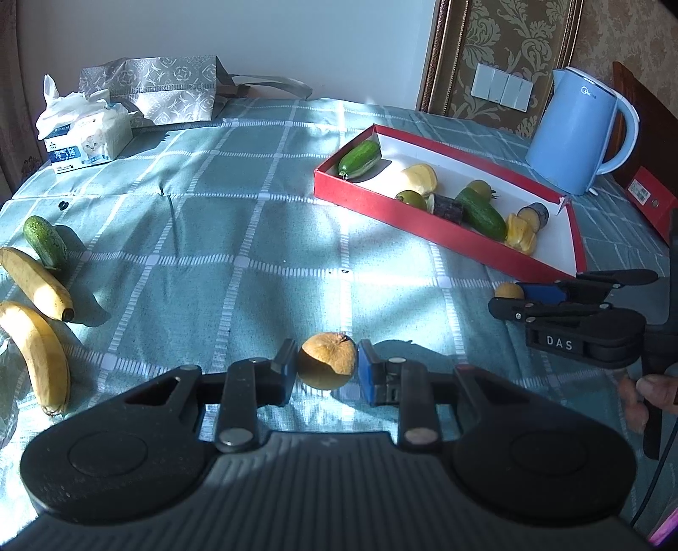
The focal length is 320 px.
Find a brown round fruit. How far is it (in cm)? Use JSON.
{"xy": [326, 362], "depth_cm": 13.6}
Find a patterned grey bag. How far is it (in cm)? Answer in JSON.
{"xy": [161, 90], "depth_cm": 42.7}
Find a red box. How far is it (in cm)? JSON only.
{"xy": [559, 257], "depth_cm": 31.2}
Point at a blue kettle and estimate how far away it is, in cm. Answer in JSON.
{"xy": [568, 146], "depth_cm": 42.2}
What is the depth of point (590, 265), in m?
0.318
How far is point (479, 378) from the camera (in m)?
0.086
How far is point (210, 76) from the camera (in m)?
0.426
